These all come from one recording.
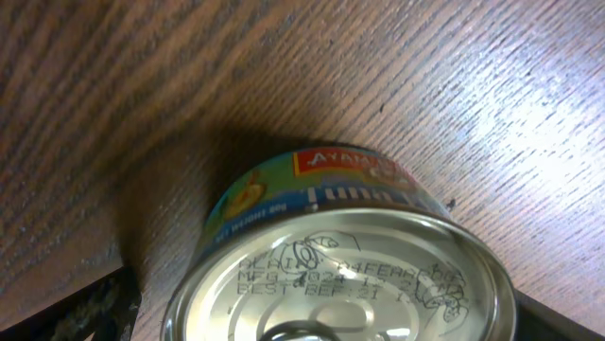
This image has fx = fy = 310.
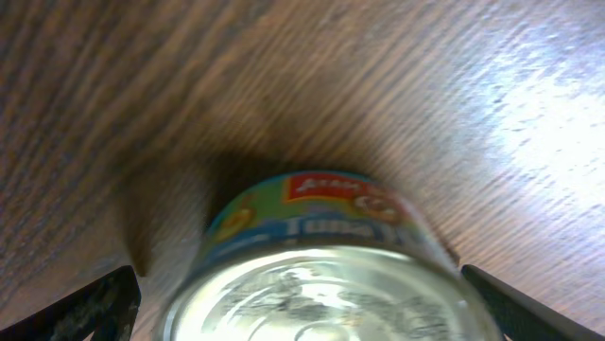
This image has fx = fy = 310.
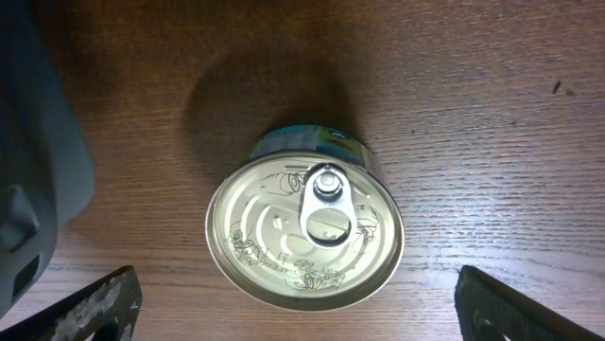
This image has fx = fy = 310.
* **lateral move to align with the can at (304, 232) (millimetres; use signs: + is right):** +2
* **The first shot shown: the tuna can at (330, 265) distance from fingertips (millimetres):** 38
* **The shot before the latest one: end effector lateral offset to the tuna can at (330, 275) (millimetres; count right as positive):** +7
